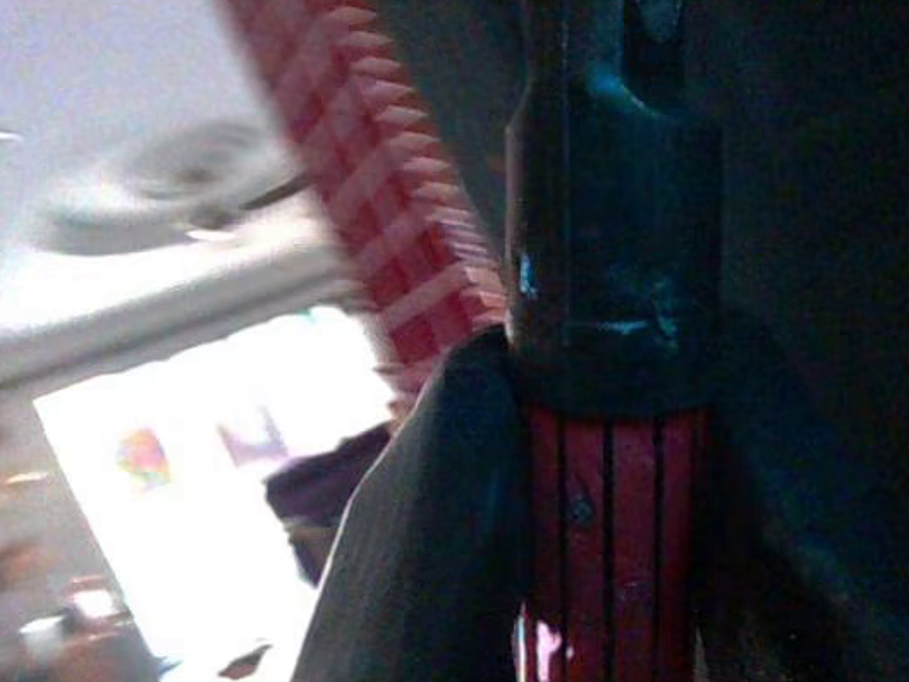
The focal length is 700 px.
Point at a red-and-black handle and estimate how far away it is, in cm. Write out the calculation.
Position in the image: (616, 169)
Edges: (510, 306), (716, 308)
Size in the image = sqrt((716 - 510)^2 + (308 - 306)^2) = 206 px
True size ≈ 2.0 cm
Distance = focal length * true size / size in the image = 700 * 2.0 / 206 = 6.8 cm
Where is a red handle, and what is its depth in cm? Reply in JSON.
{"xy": [607, 655], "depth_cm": 7.2}
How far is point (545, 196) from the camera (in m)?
0.065
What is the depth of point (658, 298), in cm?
6.4
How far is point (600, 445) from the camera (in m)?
0.067
